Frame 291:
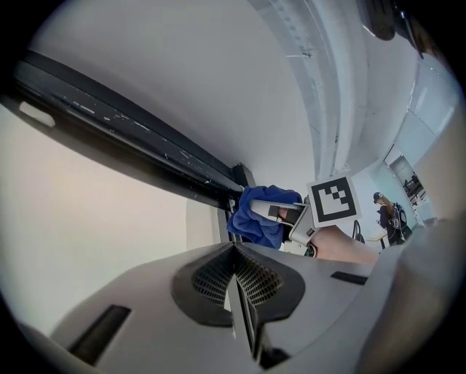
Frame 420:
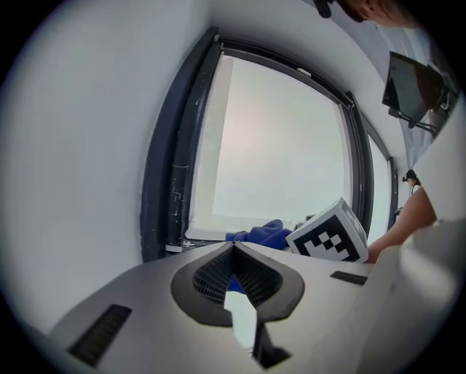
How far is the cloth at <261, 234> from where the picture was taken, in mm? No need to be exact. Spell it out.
one hundred eighty-seven millimetres
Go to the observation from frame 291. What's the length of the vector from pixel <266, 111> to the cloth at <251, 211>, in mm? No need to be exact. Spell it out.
two hundred thirty-six millimetres
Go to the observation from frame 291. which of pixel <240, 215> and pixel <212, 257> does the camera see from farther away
pixel <240, 215>
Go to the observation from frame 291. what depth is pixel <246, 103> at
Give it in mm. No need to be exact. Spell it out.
two hundred six millimetres
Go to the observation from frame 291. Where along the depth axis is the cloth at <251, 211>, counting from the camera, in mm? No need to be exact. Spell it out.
two hundred twenty-six millimetres
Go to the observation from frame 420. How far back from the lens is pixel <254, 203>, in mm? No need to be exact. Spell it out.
three hundred thirty millimetres
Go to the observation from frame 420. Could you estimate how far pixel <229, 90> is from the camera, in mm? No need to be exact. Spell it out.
three hundred twenty-six millimetres
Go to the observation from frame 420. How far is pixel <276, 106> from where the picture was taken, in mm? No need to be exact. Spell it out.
three hundred sixty-seven millimetres
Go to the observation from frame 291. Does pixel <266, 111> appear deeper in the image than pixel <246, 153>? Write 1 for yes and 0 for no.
0
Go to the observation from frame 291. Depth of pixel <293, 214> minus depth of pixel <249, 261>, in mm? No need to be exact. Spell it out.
eighty-seven millimetres
